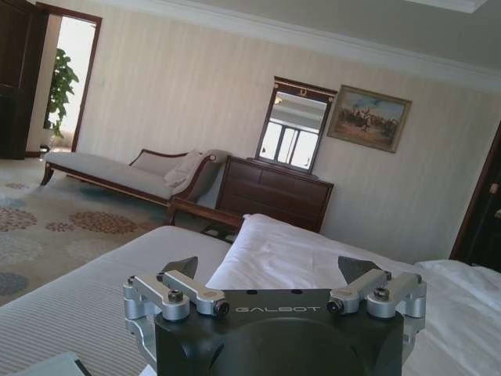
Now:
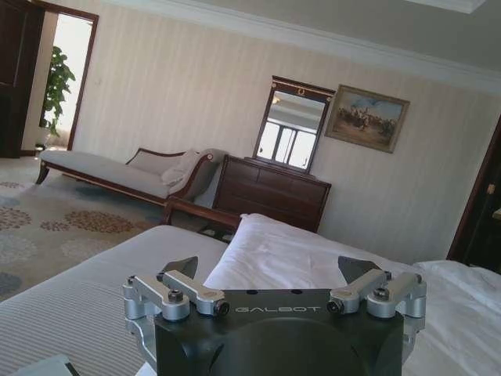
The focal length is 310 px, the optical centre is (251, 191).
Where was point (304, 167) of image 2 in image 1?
[307, 167]
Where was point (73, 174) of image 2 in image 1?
[77, 175]
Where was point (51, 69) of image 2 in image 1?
[55, 71]
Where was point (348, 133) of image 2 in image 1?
[350, 133]
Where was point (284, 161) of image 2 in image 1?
[286, 162]
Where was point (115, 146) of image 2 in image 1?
[118, 147]
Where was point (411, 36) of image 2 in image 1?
[413, 36]
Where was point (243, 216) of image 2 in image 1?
[245, 216]
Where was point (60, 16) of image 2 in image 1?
[64, 18]
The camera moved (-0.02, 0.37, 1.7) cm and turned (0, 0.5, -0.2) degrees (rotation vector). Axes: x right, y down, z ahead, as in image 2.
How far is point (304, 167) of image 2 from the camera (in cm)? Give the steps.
Match in image 1: (307, 167)
Lens distortion: small
With the camera's turn undone = (307, 167) rotated by (0, -0.5, 0.2) degrees = (304, 167)
Parallax in x = 304 − 304 = 0 px, too small to triangulate
Depth by eye ≈ 365.0 cm
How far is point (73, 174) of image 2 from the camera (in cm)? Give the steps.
Match in image 1: (77, 175)
Lens distortion: small
With the camera's turn undone = (77, 175) rotated by (0, -0.5, 0.2) degrees = (73, 174)
Parallax in x = 73 − 73 = 0 px, too small to triangulate
Depth by eye ≈ 331.7 cm
